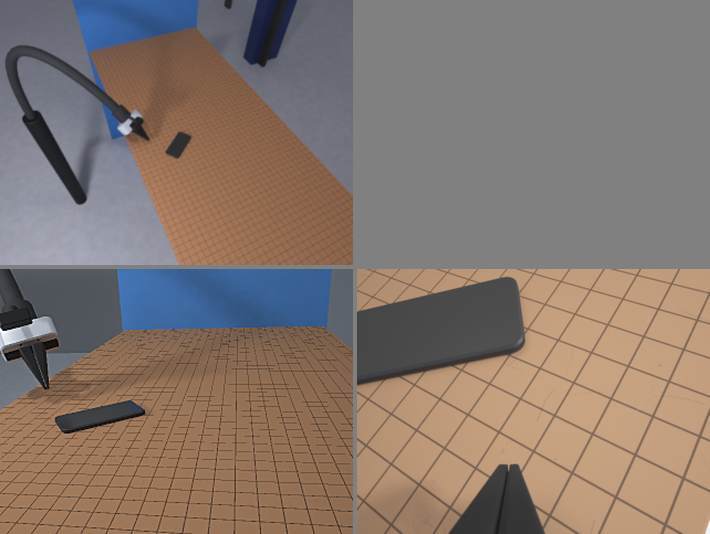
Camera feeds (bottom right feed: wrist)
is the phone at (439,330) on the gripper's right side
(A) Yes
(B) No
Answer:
B
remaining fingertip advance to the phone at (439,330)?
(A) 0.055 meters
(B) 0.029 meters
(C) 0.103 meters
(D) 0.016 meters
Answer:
C
